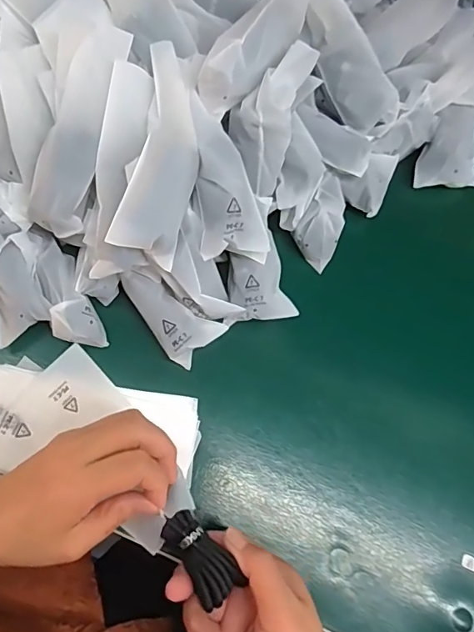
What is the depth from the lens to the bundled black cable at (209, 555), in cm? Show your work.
Edge pixels: (166, 518), (221, 605)
Physical size across the line of sight ≈ 6.5 cm
Apparent size = √((221 - 166)² + (605 - 518)²) = 103 px
Focal length ≈ 480 px
Depth = focal length × physical size / apparent size = 480 × 6.5 / 103 = 30.3 cm
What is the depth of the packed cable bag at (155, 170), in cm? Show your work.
Edge pixels: (169, 42), (122, 247)
Physical size across the line of sight ≈ 15.0 cm
Apparent size = √((169 - 122)² + (247 - 42)²) = 210 px
Depth = focal length × physical size / apparent size = 480 × 15.0 / 210 = 34.3 cm
